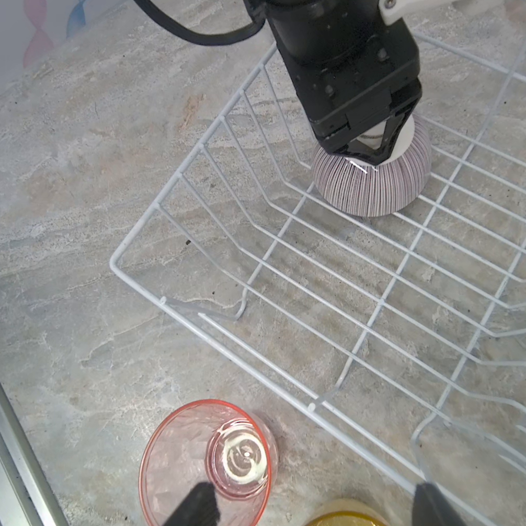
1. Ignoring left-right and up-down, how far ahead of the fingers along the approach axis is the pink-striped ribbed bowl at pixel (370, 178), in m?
0.242 m along the approach axis.
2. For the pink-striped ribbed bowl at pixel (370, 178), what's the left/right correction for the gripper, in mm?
Looks like 51 mm right.
